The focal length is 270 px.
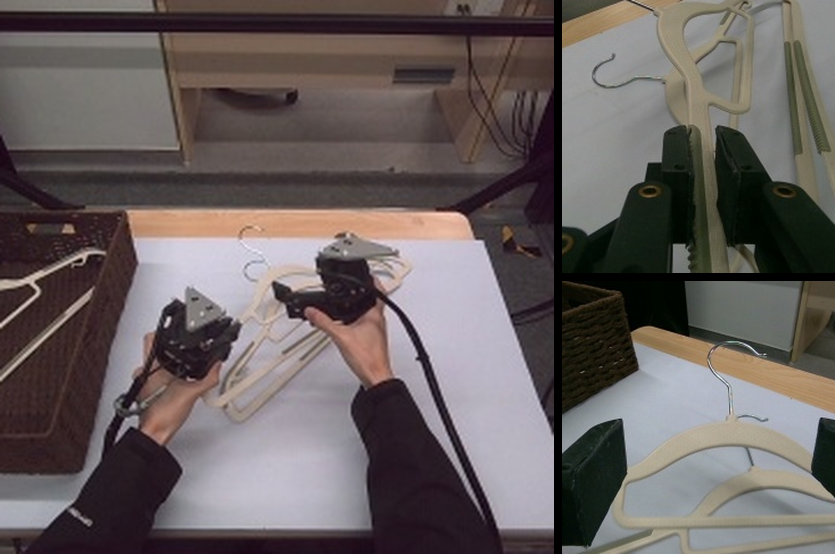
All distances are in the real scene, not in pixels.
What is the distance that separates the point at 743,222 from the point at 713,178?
20 millimetres

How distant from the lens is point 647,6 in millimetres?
383

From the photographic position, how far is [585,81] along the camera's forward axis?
0.888 feet

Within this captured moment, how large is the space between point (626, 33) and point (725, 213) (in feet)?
0.982

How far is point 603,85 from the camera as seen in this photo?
26.5 centimetres

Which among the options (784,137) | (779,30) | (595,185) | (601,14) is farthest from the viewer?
(601,14)

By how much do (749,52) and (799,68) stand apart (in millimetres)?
53

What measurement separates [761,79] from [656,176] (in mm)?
213

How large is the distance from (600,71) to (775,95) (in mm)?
181

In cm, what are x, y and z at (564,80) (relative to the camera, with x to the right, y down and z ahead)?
(-14.2, -5.9, 27.3)

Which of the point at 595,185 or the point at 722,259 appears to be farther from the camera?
the point at 595,185

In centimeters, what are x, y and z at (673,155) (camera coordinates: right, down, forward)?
(-0.8, 0.6, 8.4)

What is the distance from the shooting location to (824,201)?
196 millimetres

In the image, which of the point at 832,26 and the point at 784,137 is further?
the point at 832,26

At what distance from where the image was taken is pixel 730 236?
0.267 ft

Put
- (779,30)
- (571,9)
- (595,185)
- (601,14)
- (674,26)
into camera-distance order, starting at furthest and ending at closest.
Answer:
(571,9)
(601,14)
(779,30)
(595,185)
(674,26)

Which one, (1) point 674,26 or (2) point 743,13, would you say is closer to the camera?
(1) point 674,26

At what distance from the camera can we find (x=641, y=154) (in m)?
0.218

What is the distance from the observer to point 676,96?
0.838 feet

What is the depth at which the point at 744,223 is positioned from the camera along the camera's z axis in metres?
0.079

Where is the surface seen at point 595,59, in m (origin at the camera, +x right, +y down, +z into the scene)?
(-0.116, -0.087, 0.293)

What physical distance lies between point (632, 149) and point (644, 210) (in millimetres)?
163

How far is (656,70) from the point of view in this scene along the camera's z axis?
0.281 m
